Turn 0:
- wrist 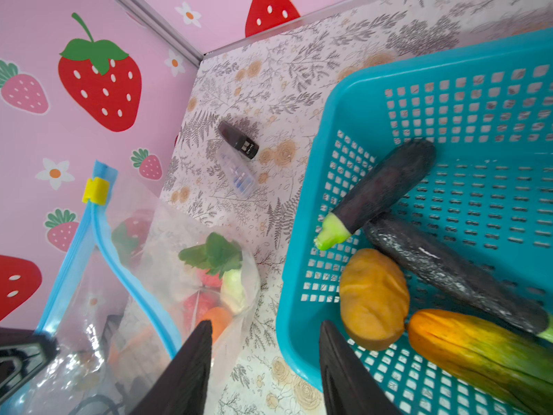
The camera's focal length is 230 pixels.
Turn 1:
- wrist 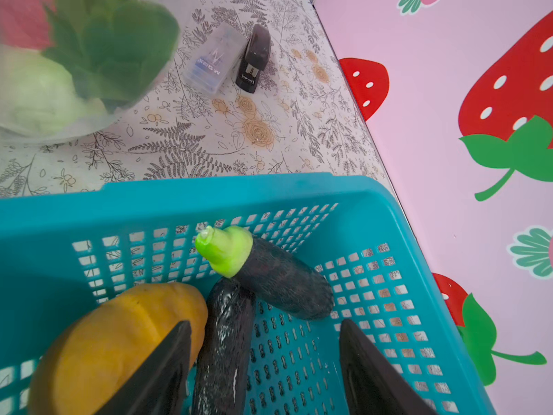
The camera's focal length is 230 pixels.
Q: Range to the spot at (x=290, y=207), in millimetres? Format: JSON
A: {"value_mm": 156}
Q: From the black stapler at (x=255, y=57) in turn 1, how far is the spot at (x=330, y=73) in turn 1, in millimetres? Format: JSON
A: {"value_mm": 224}
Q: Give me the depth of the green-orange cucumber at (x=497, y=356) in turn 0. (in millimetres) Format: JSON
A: {"value_mm": 181}
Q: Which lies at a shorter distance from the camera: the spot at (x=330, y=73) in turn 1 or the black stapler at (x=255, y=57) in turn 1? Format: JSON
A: {"value": "black stapler at (x=255, y=57) in turn 1"}
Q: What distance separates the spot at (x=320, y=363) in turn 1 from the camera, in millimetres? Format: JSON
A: {"value_mm": 226}
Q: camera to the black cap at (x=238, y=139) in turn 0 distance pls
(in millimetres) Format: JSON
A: {"value_mm": 402}
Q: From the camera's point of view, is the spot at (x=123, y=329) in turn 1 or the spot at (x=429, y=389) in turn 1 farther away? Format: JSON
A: {"value": "spot at (x=429, y=389) in turn 1"}
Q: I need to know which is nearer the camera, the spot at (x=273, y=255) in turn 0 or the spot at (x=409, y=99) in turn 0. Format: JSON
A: {"value": "spot at (x=409, y=99) in turn 0"}
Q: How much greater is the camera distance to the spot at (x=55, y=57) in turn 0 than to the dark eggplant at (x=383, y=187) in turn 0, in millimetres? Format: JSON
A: {"value_mm": 219}
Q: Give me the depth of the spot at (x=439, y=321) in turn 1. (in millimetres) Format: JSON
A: {"value_mm": 173}
